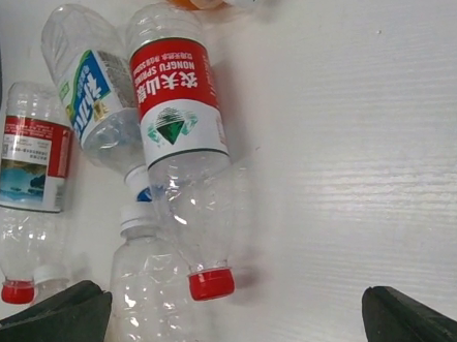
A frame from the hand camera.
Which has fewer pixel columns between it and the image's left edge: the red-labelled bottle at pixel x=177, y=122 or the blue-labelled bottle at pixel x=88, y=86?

the blue-labelled bottle

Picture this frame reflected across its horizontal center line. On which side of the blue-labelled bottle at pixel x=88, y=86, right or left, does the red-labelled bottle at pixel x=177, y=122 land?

right

